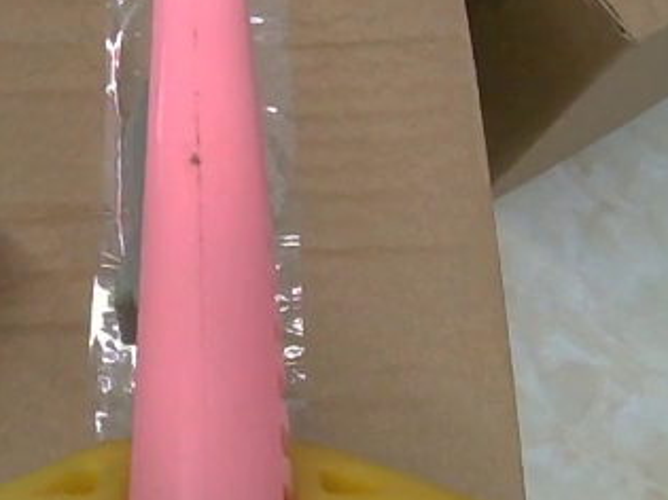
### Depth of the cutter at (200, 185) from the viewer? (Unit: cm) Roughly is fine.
8cm

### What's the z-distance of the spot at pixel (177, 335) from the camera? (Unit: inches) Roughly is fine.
3in

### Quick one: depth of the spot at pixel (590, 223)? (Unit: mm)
379mm

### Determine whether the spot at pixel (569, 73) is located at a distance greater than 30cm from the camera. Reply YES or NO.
NO

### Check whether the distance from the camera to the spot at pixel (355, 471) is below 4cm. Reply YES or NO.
NO

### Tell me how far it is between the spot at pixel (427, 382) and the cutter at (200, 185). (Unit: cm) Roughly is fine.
12cm

